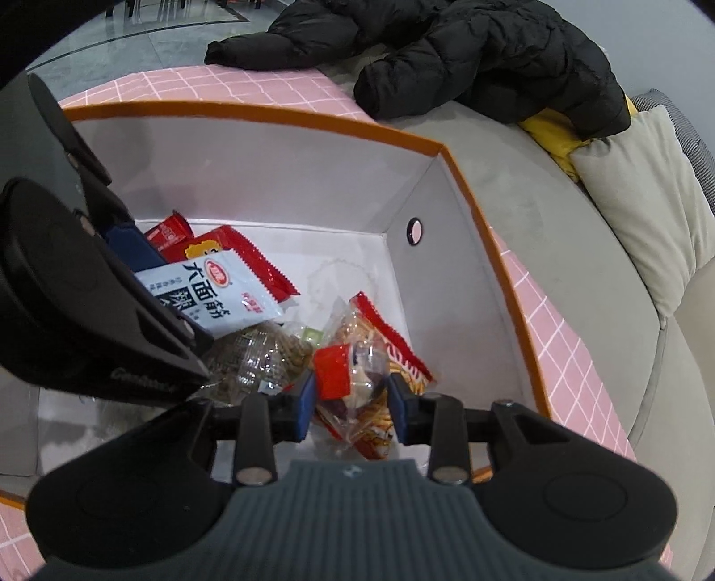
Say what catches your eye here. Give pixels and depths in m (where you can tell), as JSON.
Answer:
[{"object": "black jacket", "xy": [447, 49], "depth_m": 0.381}, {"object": "sofa cushion", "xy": [644, 197]}]

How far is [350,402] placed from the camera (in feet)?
0.425

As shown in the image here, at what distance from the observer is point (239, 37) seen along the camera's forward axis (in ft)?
1.204

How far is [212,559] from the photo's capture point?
3.4 cm

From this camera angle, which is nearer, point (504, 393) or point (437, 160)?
point (504, 393)

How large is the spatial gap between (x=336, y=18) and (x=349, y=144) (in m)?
0.397

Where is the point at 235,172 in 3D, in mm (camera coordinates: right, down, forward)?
(-85, -92, 217)

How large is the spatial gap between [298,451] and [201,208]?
19.7 cm

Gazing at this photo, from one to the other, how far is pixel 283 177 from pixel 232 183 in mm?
39

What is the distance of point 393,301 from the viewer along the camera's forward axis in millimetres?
284

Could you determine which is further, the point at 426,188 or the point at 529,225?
the point at 529,225

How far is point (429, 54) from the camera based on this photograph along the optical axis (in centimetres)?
38.4

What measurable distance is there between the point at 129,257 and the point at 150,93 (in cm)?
31.1

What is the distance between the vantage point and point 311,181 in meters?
0.242

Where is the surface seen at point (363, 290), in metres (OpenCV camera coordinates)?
(0.009, -0.008, 0.280)

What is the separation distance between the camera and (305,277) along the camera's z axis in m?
0.266

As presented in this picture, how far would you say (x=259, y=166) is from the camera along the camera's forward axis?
21.8 centimetres

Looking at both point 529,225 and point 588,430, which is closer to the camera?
point 588,430
